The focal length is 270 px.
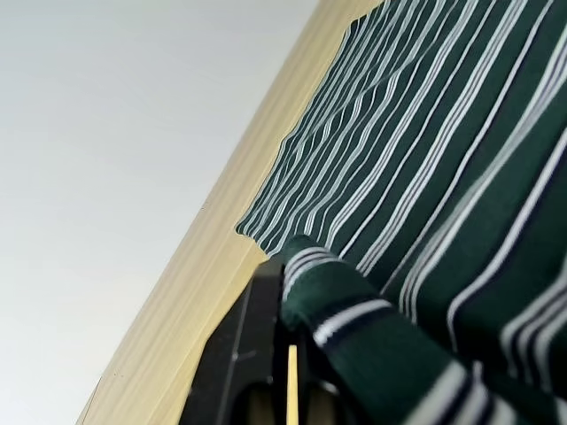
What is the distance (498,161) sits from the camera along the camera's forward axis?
0.109m

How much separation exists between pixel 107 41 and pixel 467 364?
701 mm

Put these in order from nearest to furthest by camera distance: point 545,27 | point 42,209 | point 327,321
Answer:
point 327,321 → point 545,27 → point 42,209

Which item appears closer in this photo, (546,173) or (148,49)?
(546,173)

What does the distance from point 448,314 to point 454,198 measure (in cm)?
5.3

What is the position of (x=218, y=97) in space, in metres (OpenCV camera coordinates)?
(-0.150, -0.287, 0.580)

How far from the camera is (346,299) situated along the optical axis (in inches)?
2.51

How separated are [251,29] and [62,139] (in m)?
0.441

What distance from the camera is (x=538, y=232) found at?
3.22 inches

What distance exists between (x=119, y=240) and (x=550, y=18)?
0.671 metres

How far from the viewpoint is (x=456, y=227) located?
10.4 centimetres

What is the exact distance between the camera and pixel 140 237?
583 mm

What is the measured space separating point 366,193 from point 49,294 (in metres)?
0.669

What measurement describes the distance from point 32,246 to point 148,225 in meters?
0.209

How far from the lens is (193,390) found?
5.1 cm

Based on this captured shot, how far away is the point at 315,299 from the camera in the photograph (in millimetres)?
64

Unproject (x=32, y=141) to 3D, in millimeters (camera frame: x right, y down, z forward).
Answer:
(-472, -165, 491)

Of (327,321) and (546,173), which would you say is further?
(546,173)

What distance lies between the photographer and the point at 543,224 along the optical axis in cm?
8.2

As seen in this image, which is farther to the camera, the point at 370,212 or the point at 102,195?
the point at 102,195

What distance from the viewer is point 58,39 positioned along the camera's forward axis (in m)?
0.478

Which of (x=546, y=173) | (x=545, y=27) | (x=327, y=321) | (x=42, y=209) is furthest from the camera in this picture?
(x=42, y=209)

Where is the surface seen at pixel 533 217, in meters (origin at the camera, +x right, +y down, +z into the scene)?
(0.077, -0.004, 0.084)
